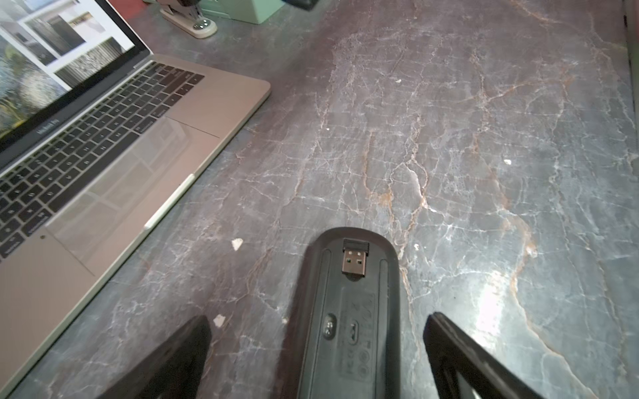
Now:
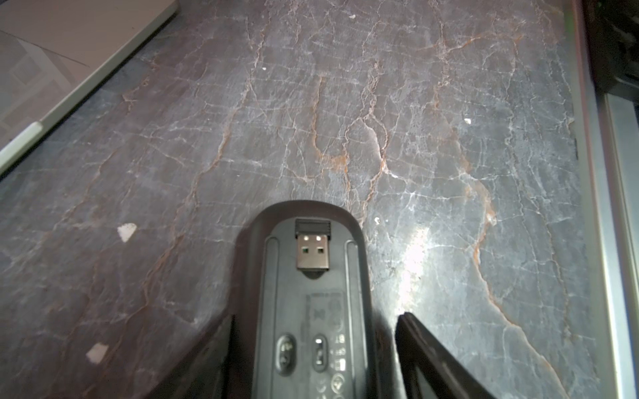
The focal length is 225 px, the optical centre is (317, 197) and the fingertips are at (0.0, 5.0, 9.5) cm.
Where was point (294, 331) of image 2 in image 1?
[336, 314]
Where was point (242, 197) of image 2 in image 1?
[310, 223]
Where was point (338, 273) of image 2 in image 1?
[373, 280]
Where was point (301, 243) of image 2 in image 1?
[346, 255]
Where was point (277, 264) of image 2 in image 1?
[329, 267]
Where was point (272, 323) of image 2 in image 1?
[321, 306]
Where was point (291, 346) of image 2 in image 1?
[333, 324]
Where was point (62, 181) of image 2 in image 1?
[202, 210]
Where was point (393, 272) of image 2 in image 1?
[430, 290]
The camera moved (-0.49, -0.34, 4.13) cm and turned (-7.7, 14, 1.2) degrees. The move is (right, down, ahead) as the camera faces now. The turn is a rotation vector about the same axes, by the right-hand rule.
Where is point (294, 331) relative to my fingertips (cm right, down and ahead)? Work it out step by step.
In image 1: (336, 314)
Lens distortion: small
With the camera's turn undone = (336, 314) rotated by (7.7, -14, -1.2) degrees = (283, 279)
Parallax in y = 279 - 331 = -52 px
Pixels from centre = 279 - 197 = 82 px
Depth = (focal length * move down - pixels from centre * move ahead) / parallax = (225 * (-0.34) - 82 * 4.13) / (-52) = (-76.5 - 338.66) / (-52) = -415.16 / (-52) = 8.0 cm
Right of the camera ≈ -0.8 cm
Down from the camera ≈ 4.5 cm
From the fingertips = (right, down, depth) - fingertips = (-0.8, 4.5, 8.0) - (0.0, 5.0, 9.5) = (-0.8, -0.5, -1.5) cm
Is that point where the fingertips would close? maybe
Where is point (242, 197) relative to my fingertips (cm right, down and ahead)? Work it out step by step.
In image 1: (310, 223)
Lens distortion: small, but non-square pixels can throw off triangulation
Estimated depth ≈ 12.3 cm
Right of the camera = (x - centre x) * depth / focal length = (242 - 317) * 12.3 / 225 = -4.1 cm
Down from the camera = (y - centre y) * depth / focal length = (197 - 197) * 12.3 / 225 = 0.0 cm
From the fingertips = (right, down, depth) - fingertips = (-4.1, 0.0, 12.3) - (0.0, 5.0, 9.5) = (-4.1, -5.0, 2.8) cm
Is that point where the fingertips would close? no
